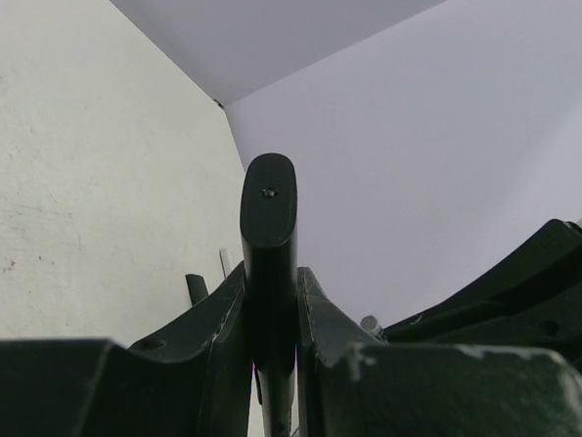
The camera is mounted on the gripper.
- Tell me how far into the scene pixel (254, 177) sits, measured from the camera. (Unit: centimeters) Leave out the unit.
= 10.1
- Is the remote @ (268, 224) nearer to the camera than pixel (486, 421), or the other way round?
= pixel (486, 421)
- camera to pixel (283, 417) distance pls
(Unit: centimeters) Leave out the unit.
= 14.4
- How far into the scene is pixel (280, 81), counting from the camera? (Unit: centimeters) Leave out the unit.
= 98.0
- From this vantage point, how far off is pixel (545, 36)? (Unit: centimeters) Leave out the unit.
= 82.1
